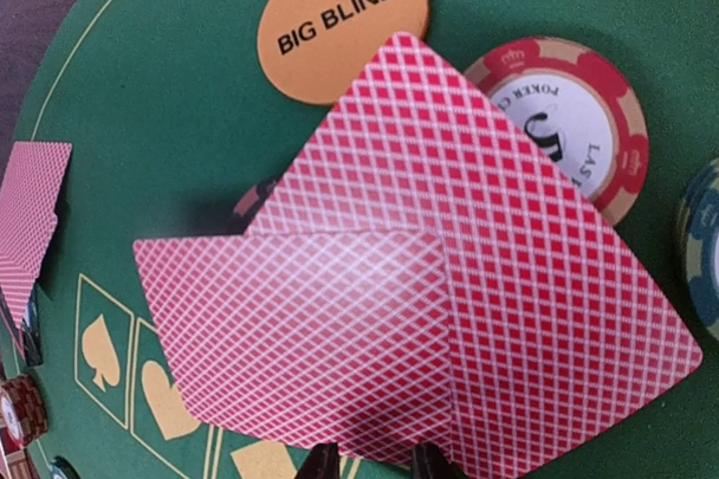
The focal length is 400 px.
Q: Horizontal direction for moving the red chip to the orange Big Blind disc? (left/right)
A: left
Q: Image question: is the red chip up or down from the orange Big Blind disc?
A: down
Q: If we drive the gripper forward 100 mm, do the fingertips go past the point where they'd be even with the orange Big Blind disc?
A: yes
